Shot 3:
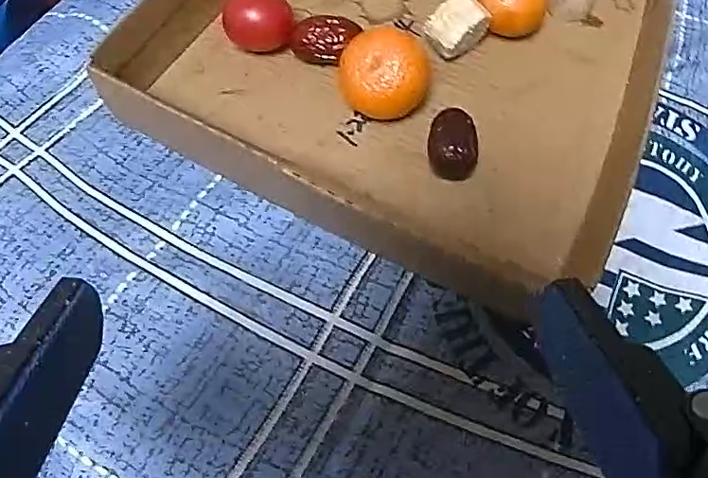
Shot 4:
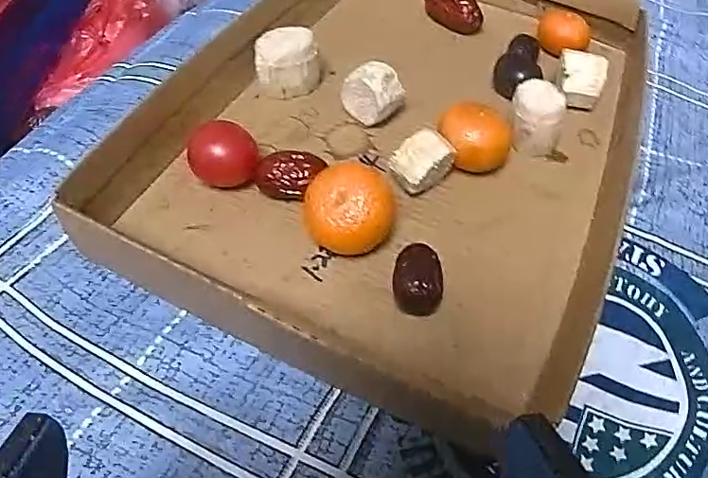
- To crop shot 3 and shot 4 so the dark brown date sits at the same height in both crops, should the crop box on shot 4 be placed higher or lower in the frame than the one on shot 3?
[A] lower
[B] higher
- [A]
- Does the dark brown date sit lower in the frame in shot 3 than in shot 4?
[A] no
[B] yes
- [A]
